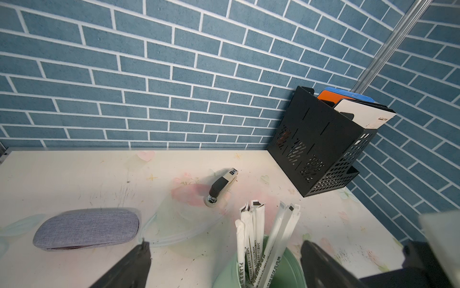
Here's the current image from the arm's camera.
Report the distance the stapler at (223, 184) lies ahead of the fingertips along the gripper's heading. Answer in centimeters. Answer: 29.4 cm
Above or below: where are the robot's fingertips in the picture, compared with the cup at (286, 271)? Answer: above
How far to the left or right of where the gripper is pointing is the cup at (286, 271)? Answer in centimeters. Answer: right 9.3 cm
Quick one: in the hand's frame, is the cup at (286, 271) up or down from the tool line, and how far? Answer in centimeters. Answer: down 16.6 cm
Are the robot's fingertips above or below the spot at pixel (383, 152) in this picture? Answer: below
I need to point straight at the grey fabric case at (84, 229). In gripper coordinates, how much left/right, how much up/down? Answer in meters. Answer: left 0.266 m, down 0.168 m
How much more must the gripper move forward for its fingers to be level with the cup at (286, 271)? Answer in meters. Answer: 0.078 m
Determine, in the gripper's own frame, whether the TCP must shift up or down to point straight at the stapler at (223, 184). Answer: down
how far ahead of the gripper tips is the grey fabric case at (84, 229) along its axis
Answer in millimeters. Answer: 150 mm
